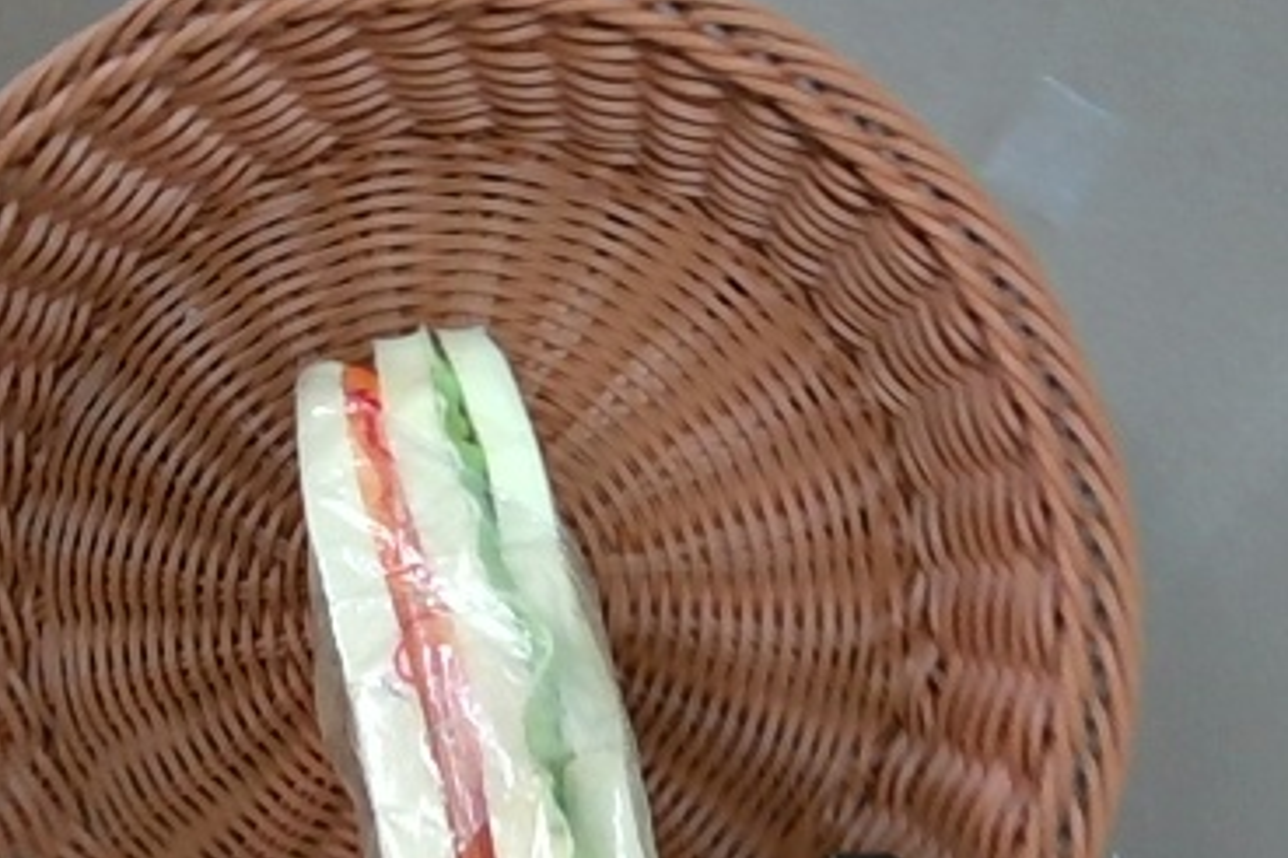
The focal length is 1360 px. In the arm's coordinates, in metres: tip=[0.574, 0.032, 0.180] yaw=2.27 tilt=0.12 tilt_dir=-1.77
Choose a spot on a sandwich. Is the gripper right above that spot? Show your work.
Sandwich: pixel (460, 695)
Where the gripper would land: (491, 622)
Gap right in the picture: about -0.005 m
Gap up in the picture: about -0.011 m
Picture right, in the arm's axes = (cos(yaw), sin(yaw)) = (cos(2.27), sin(2.27)) = (-0.644, 0.765)
Picture up, in the arm's axes = (-sin(yaw), cos(yaw)) = (-0.765, -0.644)
Move = gap right * picture right + gap up * picture up = -0.005 * (-0.644, 0.765) + (-0.011) * (-0.765, -0.644) = (0.012, 0.003) m
Goal = tip + move = (0.574, 0.032) + (0.012, 0.003) = (0.586, 0.035) m
Distance to move = sqrt(0.012^2 + 0.003^2) = 0.012 m
Lined up (within 0.02 m)? 0.012 < 0.02, so yes
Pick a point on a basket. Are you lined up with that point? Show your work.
Basket: pixel (96, 288)
Where the gripper would land: (491, 622)
Gap right in the picture: about -0.101 m
Gap up in the picture: about 0.064 m
Picture right, in the arm's axes = (cos(yaw), sin(yaw)) = (cos(2.27), sin(2.27)) = (-0.644, 0.765)
Picture up, in the arm's axes = (-sin(yaw), cos(yaw)) = (-0.765, -0.644)
Move = gap right * picture right + gap up * picture up = -0.101 * (-0.644, 0.765) + 0.064 * (-0.765, -0.644) = (0.016, -0.118) m
Goal = tip + move = (0.574, 0.032) + (0.016, -0.118) = (0.590, -0.086) m
Distance to move = sqrt(0.016^2 + (-0.118)^2) = 0.119 m
Lined up (within 0.02 m)? 0.119 >= 0.02, so no
